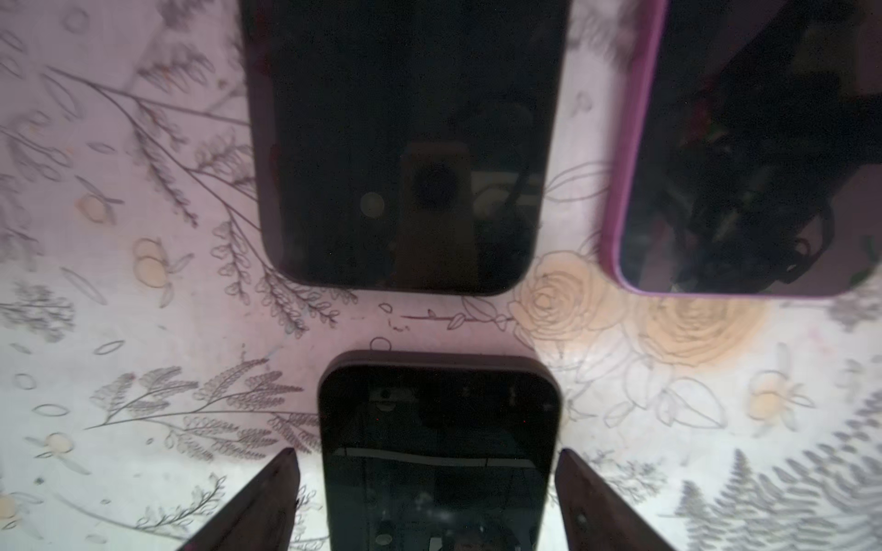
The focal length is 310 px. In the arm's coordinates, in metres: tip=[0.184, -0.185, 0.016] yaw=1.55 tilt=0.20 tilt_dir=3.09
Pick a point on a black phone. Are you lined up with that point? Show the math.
Black phone: at (439, 453)
Spot straight below the gripper: (425, 461)
Gap right in the picture: about 0.004 m
Gap up in the picture: about 0.002 m
Picture right, in the arm's axes = (cos(yaw), sin(yaw)) = (cos(1.55), sin(1.55)) = (0.021, 1.000)
Picture up, in the arm's axes = (-sin(yaw), cos(yaw)) = (-1.000, 0.021)
Move = gap right * picture right + gap up * picture up = 0.004 * (0.021, 1.000) + 0.002 * (-1.000, 0.021) = (-0.002, 0.004) m
New position = tip + move = (0.184, -0.185) + (-0.002, 0.004) = (0.182, -0.181) m
Distance to move = sqrt((-0.002)^2 + 0.004^2) = 0.004 m
Lined up (within 0.02 m)? 0.004 < 0.02, so yes
